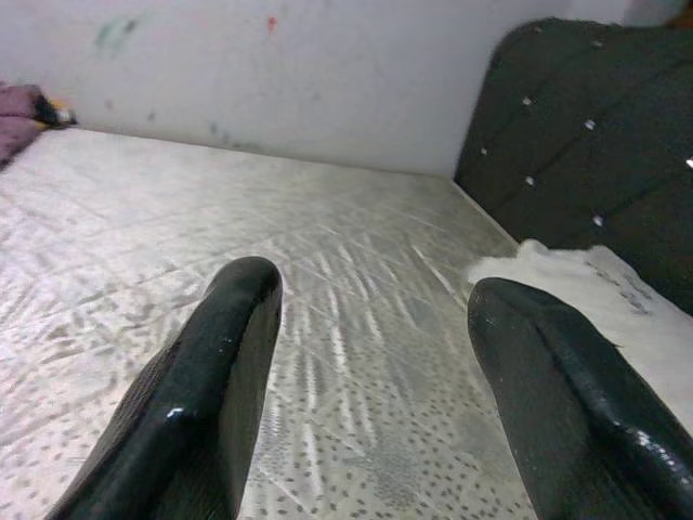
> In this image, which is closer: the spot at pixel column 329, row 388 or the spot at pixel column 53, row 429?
spot at pixel column 53, row 429
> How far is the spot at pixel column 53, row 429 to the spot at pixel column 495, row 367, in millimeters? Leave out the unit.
559
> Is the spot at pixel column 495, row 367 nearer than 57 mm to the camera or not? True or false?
False
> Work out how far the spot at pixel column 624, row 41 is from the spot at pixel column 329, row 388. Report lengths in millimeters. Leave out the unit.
974
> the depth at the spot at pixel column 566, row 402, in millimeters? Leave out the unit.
65
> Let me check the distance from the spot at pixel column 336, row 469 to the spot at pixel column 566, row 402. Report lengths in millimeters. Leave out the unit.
502
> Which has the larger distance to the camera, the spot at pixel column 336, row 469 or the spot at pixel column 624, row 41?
spot at pixel column 624, row 41
